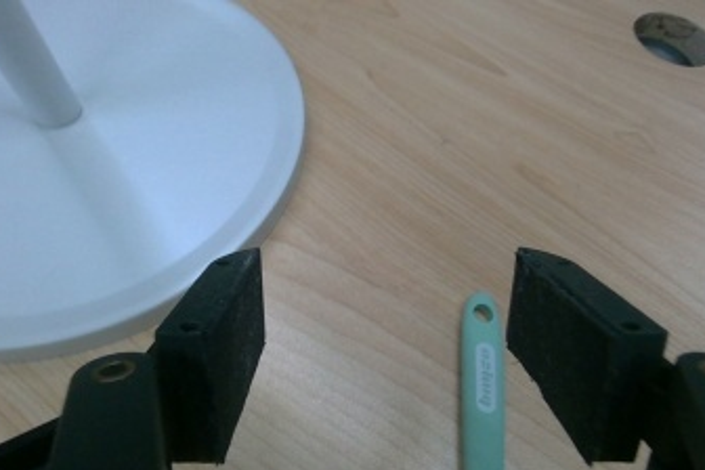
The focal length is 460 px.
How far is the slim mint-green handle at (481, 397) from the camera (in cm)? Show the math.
Actual span ~ 1.5 cm
Opposite edges: (460, 397), (504, 397)
Span in the image = 504 - 460 = 44 px
Depth = focal length * actual span / span in the image = 460 * 1.5 / 44 = 15.7 cm
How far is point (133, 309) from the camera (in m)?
0.156
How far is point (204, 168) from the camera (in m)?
0.188
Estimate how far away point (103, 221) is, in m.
0.173
